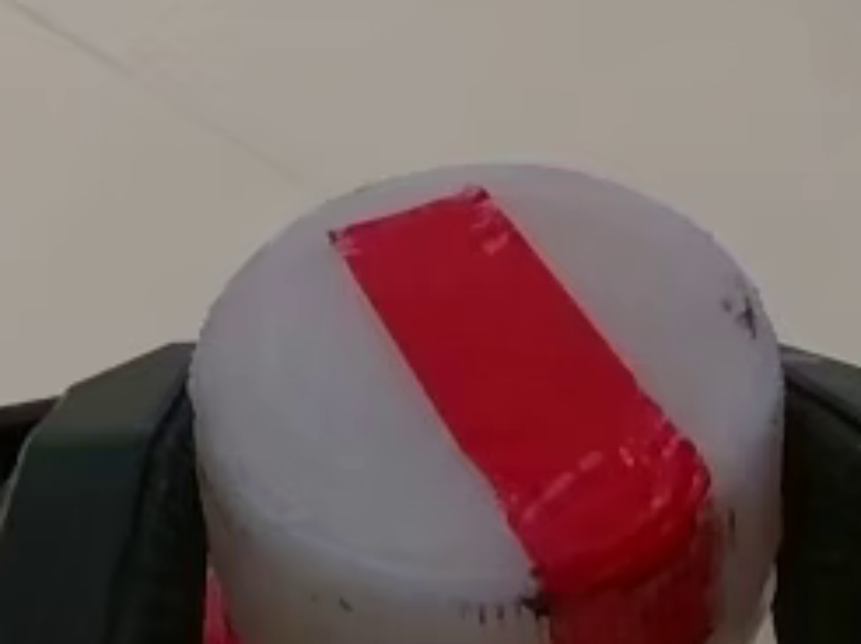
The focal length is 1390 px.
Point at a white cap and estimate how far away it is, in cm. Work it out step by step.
Location: (488, 460)
Endpoints: (206, 490), (779, 452)
Span in pixels = sqrt((779 - 206)^2 + (490 - 452)^2) = 574 px
Real span ≈ 3.4 cm
Distance from the camera = focal length * real span / span in pixels = 1390 * 3.4 / 574 = 8.2 cm
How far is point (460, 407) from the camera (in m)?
0.082
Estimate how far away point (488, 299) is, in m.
0.090
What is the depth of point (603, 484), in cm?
7.6
